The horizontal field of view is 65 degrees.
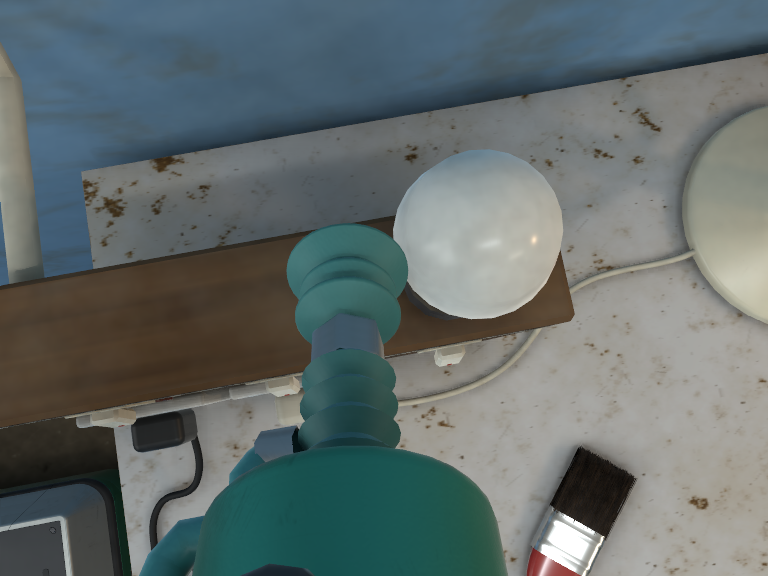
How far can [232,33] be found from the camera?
0.422m

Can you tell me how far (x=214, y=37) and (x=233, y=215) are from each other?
171mm

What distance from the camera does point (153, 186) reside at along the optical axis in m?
0.556

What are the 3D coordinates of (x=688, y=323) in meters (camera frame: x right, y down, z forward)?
(0.275, 0.032, 0.546)

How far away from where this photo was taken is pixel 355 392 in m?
0.094

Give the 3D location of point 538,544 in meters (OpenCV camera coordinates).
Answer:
(0.129, 0.215, 0.506)

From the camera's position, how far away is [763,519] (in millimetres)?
525

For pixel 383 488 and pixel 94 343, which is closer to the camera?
pixel 383 488

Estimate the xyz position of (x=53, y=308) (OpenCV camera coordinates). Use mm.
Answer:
(-165, 10, 302)

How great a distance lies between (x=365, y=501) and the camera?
0.065 m

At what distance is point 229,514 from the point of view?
7.0cm

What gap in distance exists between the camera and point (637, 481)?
1.731 feet

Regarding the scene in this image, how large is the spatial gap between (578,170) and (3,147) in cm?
45.4

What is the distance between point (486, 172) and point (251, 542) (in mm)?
151

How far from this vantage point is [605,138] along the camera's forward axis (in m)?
0.567

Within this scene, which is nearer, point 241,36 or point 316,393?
point 316,393

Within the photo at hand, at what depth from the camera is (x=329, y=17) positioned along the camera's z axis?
1.392 ft

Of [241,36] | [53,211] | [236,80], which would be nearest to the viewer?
[241,36]

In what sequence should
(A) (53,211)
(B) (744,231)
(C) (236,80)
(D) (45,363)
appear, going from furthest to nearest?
1. (A) (53,211)
2. (B) (744,231)
3. (C) (236,80)
4. (D) (45,363)

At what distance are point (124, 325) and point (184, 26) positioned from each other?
0.718 feet

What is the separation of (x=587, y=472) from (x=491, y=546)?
488mm

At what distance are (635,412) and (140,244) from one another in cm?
46.8

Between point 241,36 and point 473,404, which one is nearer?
point 241,36
